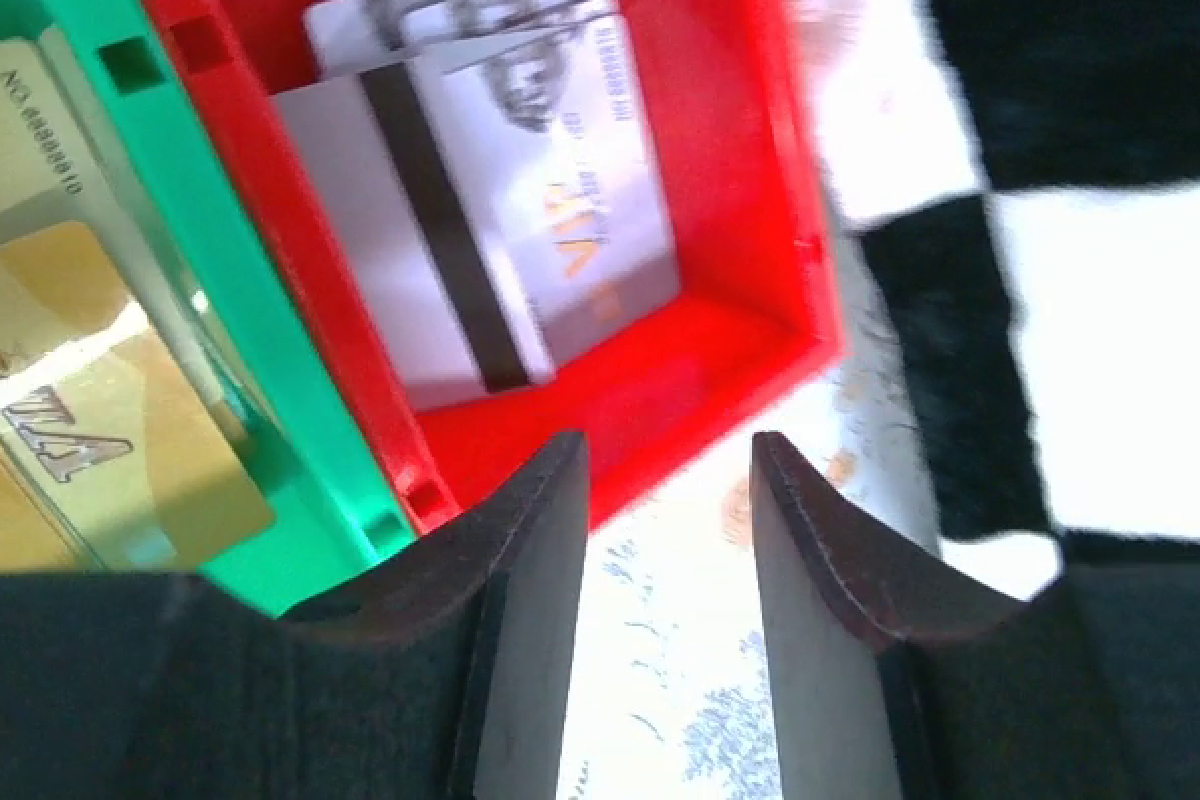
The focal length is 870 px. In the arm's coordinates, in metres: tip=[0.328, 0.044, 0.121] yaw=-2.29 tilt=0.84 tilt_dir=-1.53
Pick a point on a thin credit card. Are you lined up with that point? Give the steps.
Thin credit card: pixel (29, 320)
Spot straight below the gripper: (438, 306)
Gap right in the picture ≈ -0.082 m
Gap up in the picture ≈ 0.010 m
Picture right, in the arm's axes = (cos(yaw), sin(yaw)) = (cos(-2.29), sin(-2.29)) = (-0.659, -0.752)
Picture up, in the arm's axes = (-sin(yaw), cos(yaw)) = (0.752, -0.659)
Move = gap right * picture right + gap up * picture up = -0.082 * (-0.659, -0.752) + 0.010 * (0.752, -0.659) = (0.062, 0.055) m
Goal = tip + move = (0.328, 0.044) + (0.062, 0.055) = (0.390, 0.099) m
Distance to move = sqrt(0.062^2 + 0.055^2) = 0.083 m
Lined up (within 0.02 m)? 0.083 >= 0.02, so no
